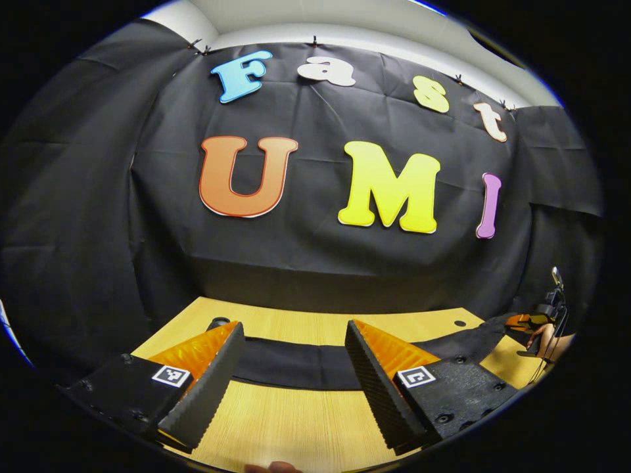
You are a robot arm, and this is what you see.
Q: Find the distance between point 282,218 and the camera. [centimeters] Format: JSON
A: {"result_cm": 59.7}
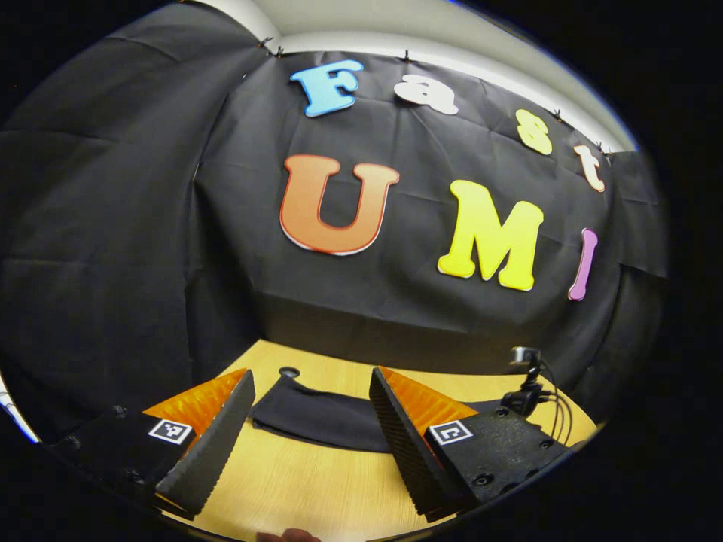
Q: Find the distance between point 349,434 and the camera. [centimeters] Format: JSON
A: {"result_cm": 32.5}
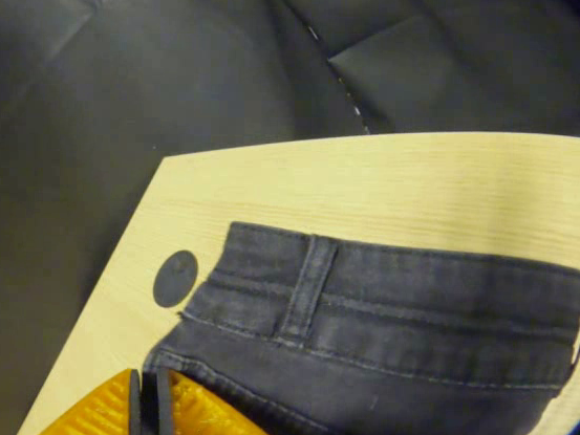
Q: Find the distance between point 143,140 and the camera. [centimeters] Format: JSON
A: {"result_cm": 37.3}
